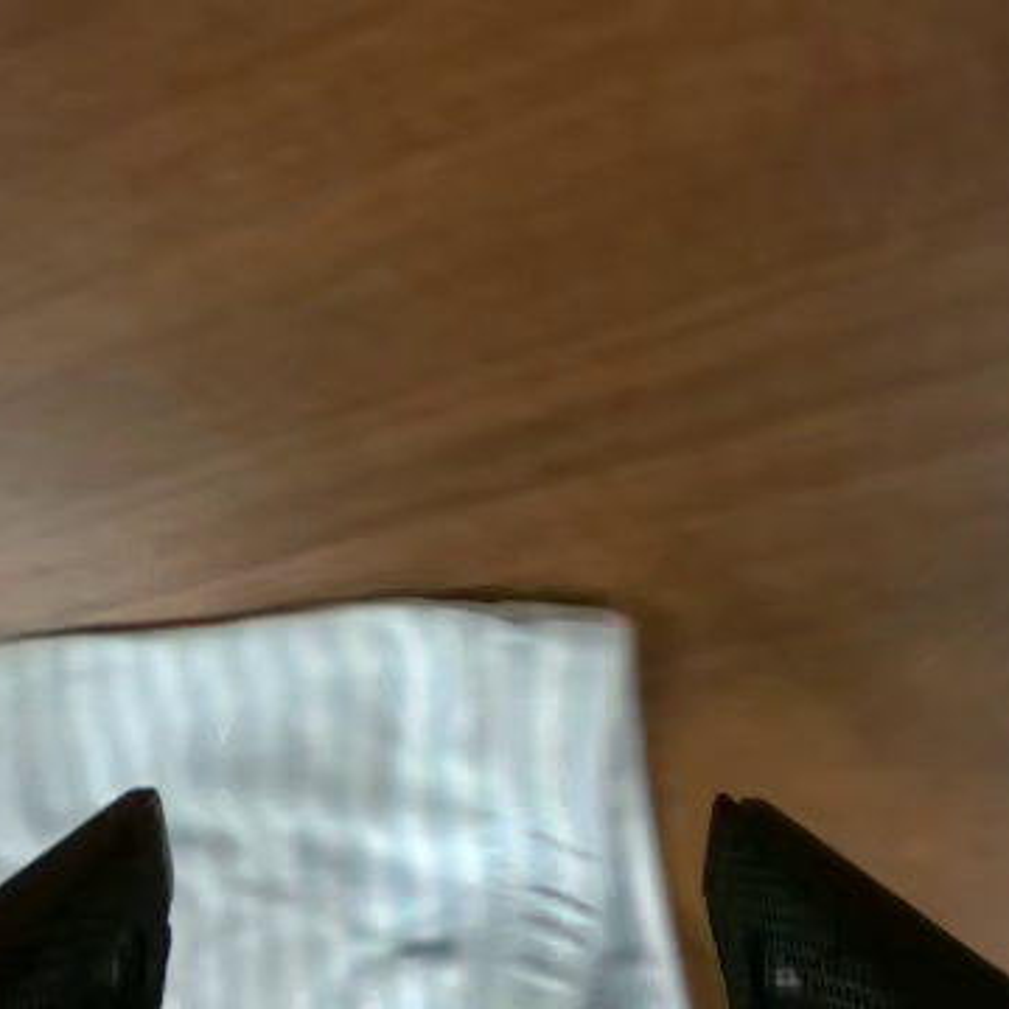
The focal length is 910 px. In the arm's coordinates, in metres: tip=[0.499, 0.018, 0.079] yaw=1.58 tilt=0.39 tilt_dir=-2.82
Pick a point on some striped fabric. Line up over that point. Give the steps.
Striped fabric: at (385, 746)
Where the gripper would land: (515, 650)
Offset right in the image ≈ -0.026 m
Offset up in the image ≈ -0.022 m
Image right, in the arm's axes = (cos(yaw), sin(yaw)) = (cos(1.58), sin(1.58)) = (-0.009, 1.000)
Image up, in the arm's axes = (-sin(yaw), cos(yaw)) = (-1.000, -0.009)
Move = offset right · image right + offset up · image up = -0.026 · (-0.009, 1.000) + (-0.022) · (-1.000, -0.009) = (0.022, -0.026) m
Target = tip + move = (0.499, 0.018) + (0.022, -0.026) = (0.521, -0.008) m
Distance to move = √(0.022² + (-0.026)²) = 0.034 m
Lined up to begin with (within 0.02 m)? 0.034 ≥ 0.02, so no
